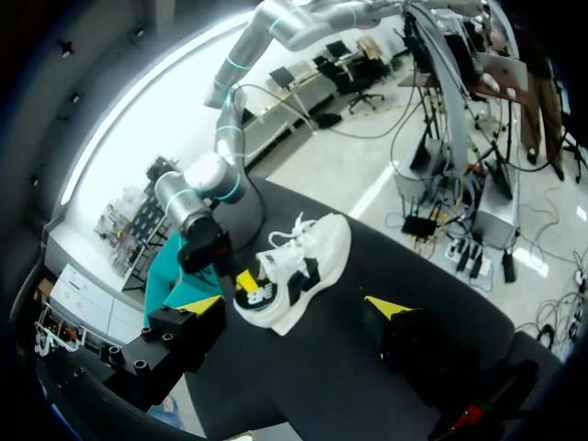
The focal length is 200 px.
Query: Quick sanity check: the surface at (364,184) more than 0.93 m out from the camera? Answer yes or no.
Result: Yes.
Query: The surface at (162,162) — depth? Answer in a sentence.
Result: In this image, the depth of the surface at (162,162) is roughly 2.13 m.
Query: Distance of the surface at (248,144) from the lens? Answer in a sentence.
Result: The z-distance from the camera to the surface at (248,144) is 3.13 m.
